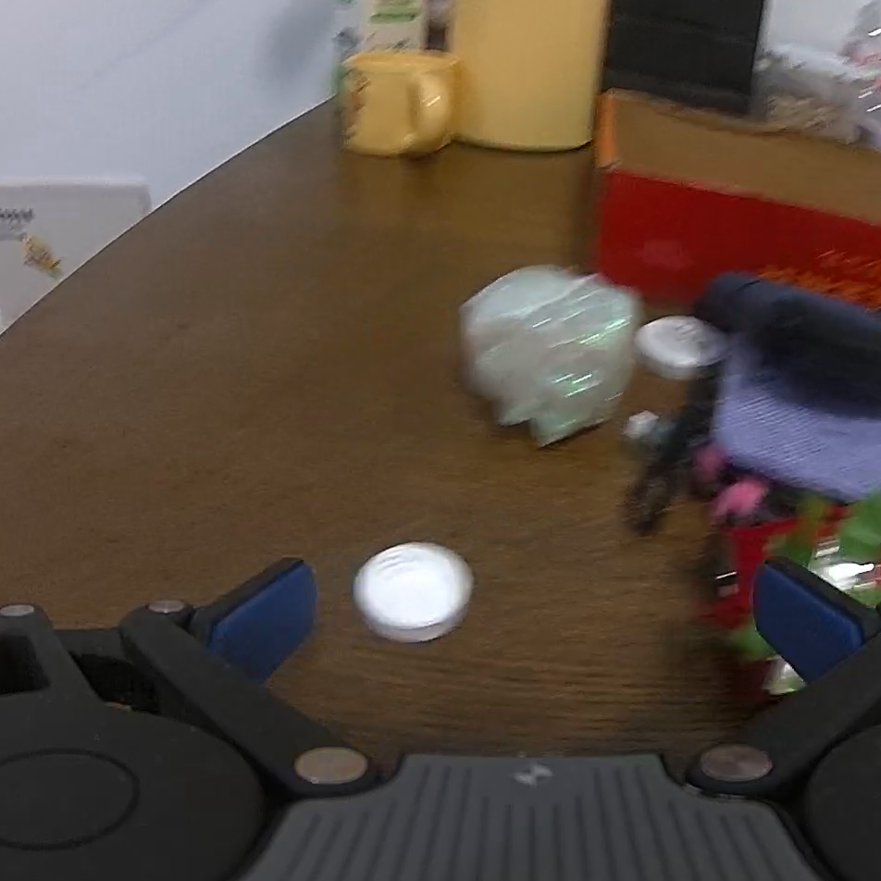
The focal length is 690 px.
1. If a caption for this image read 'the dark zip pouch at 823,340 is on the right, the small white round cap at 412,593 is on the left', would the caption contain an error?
no
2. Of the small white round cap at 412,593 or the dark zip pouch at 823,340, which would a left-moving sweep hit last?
the small white round cap
